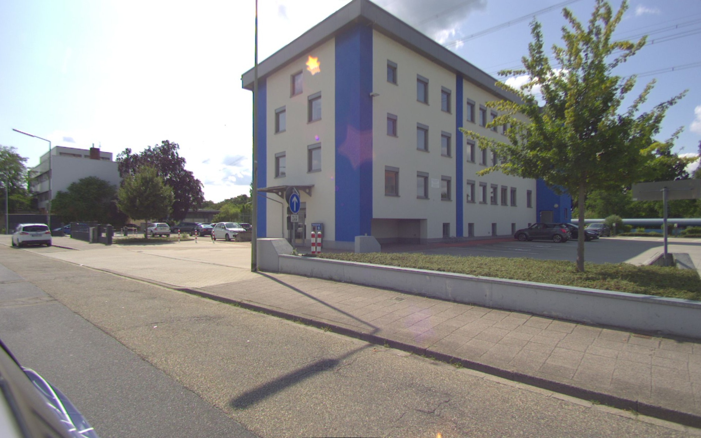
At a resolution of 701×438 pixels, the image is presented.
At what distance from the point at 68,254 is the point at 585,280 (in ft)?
68.6

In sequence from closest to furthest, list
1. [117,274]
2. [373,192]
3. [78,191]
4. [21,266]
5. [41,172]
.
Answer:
1. [117,274]
2. [21,266]
3. [373,192]
4. [78,191]
5. [41,172]

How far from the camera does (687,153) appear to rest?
6830 mm

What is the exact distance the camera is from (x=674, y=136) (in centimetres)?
631

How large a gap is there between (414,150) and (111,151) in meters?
67.3

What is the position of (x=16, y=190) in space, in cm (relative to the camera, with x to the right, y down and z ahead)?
(-5729, -468, 6354)

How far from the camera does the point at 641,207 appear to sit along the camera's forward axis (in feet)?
179

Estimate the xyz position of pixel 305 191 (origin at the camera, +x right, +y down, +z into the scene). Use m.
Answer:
(-2.48, -1.61, 22.83)

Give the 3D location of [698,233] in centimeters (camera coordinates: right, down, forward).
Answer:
(3442, 149, 3547)

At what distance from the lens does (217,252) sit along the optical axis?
18221 millimetres

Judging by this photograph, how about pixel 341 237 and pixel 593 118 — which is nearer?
pixel 593 118

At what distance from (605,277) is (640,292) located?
1.16 meters

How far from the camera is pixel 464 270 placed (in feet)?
22.5

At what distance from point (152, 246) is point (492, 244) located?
70.8 feet

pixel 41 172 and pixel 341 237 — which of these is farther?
pixel 41 172

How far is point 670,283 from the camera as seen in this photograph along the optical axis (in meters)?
5.08

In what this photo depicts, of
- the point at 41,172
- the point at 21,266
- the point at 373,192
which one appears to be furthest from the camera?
the point at 41,172

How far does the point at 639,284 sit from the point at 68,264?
16790mm

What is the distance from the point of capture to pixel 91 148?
6274 cm

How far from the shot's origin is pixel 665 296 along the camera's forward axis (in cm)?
457

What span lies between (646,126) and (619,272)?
2474 millimetres

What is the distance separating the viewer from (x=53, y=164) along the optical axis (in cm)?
5858

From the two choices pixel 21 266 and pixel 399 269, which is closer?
pixel 399 269
